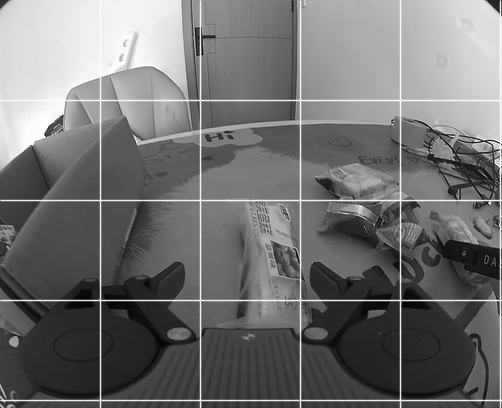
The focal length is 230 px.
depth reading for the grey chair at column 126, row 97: 697 mm
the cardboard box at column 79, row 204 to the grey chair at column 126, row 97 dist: 786 mm
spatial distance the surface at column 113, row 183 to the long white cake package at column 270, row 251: 132 mm
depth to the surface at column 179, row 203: 251 mm
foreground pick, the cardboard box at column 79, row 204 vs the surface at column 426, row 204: The cardboard box at column 79, row 204
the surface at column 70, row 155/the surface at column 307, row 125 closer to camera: The surface at column 70, row 155
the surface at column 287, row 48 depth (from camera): 1505 mm
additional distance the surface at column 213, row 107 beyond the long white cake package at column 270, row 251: 1553 mm
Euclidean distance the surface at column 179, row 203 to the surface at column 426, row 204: 307 mm
